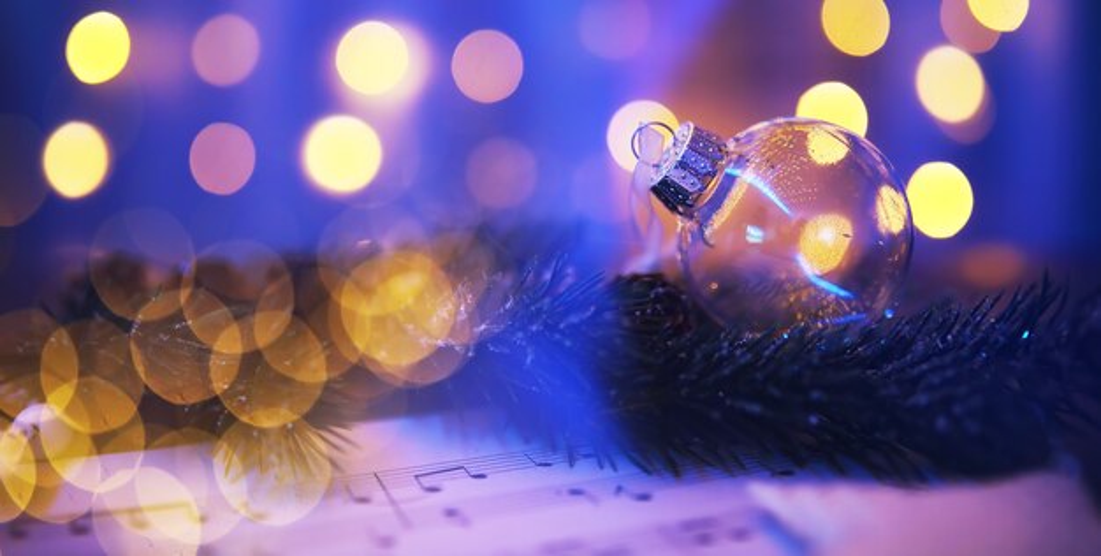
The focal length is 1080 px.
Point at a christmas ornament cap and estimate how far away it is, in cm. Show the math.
Pixel: (688, 168)
Edges: (669, 208), (707, 131)
Span in the image = √((707 - 669)² + (208 - 131)²) = 86 px
Real span ≈ 2.1 cm
Distance from the camera = focal length × real span / span in the image = 1080 × 2.1 / 86 = 26.4 cm
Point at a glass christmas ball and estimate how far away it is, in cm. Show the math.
Pixel: (787, 224)
Edges: (653, 180), (908, 263)
Span in the image = √((908 - 653)² + (263 - 180)²) = 268 px
Real span ≈ 6.7 cm
Distance from the camera = focal length × real span / span in the image = 1080 × 6.7 / 268 = 27.0 cm
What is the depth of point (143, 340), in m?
0.28
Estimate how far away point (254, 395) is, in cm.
26.4
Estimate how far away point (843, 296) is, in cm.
27.0
